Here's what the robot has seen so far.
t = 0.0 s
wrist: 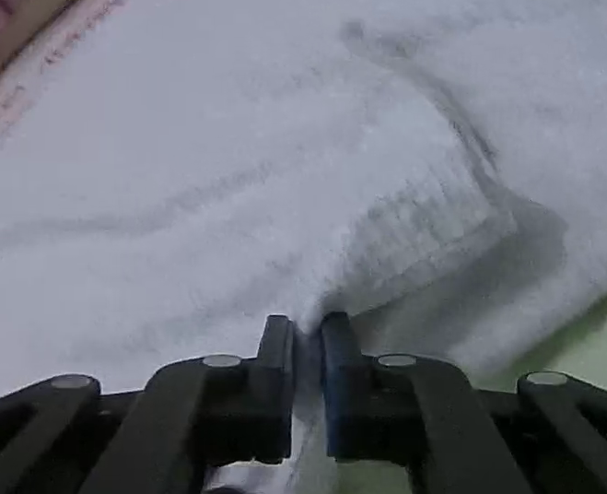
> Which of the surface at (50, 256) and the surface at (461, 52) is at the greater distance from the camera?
the surface at (50, 256)
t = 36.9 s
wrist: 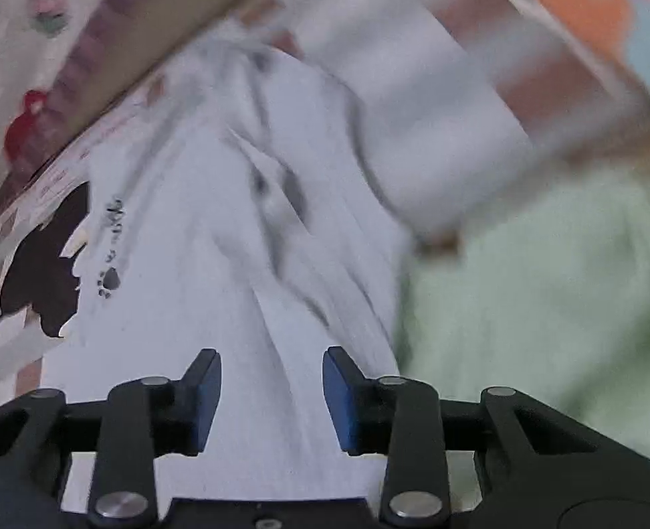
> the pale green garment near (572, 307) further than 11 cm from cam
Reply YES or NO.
YES
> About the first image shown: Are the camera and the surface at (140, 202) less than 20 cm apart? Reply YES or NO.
NO
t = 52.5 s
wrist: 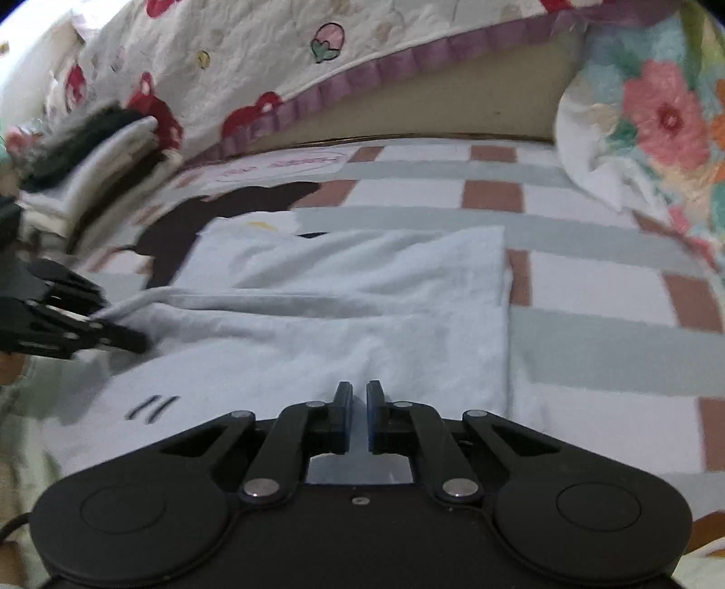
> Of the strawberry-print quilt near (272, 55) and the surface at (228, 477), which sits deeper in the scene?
the strawberry-print quilt near (272, 55)
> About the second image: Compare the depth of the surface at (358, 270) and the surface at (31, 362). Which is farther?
the surface at (31, 362)
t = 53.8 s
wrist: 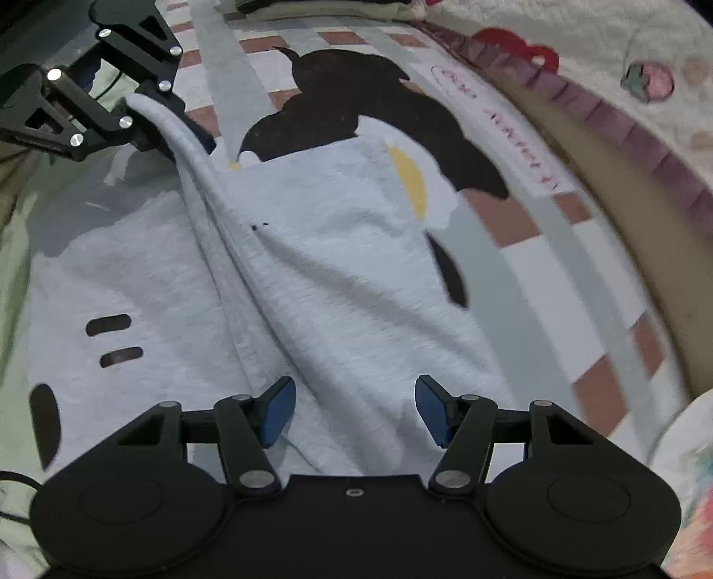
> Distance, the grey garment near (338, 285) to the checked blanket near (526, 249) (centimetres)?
20.2 cm
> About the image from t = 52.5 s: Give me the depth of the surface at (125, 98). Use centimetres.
58.2 cm
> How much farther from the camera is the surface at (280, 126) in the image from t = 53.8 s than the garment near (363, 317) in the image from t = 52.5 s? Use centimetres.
11.8 cm
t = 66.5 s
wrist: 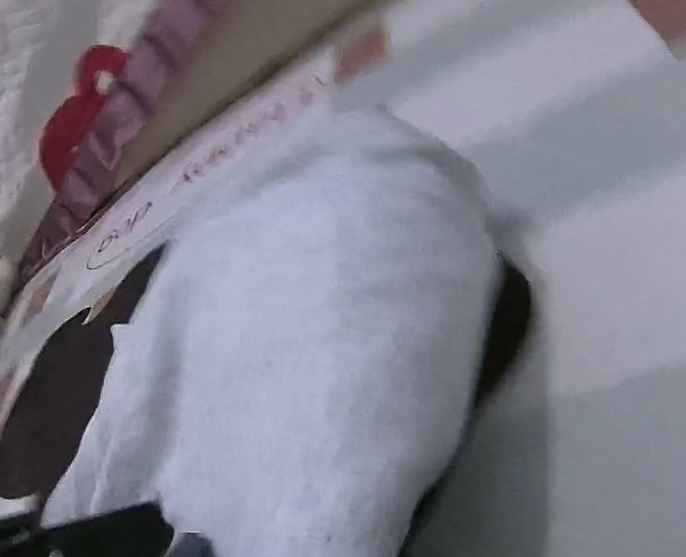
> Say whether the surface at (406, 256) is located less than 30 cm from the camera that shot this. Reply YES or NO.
YES
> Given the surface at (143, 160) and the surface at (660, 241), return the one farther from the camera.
the surface at (143, 160)
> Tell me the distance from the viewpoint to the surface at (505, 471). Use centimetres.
14.6 cm
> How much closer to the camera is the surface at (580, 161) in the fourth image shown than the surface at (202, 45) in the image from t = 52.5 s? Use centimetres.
10.4 cm
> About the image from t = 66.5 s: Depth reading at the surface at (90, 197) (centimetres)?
59.4 cm
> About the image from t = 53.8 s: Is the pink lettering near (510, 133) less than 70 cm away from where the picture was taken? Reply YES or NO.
YES
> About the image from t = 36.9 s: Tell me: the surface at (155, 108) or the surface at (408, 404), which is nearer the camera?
the surface at (408, 404)
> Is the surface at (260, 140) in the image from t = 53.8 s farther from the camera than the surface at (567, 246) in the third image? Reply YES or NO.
YES
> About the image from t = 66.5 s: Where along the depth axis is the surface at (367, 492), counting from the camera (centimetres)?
10.6 cm
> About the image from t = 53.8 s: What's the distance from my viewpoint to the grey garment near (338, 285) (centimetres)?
22.7 cm
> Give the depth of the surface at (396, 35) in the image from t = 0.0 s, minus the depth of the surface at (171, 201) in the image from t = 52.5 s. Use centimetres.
-27.6 cm
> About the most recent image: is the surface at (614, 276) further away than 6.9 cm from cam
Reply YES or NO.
YES
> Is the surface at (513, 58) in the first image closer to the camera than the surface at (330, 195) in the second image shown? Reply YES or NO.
YES
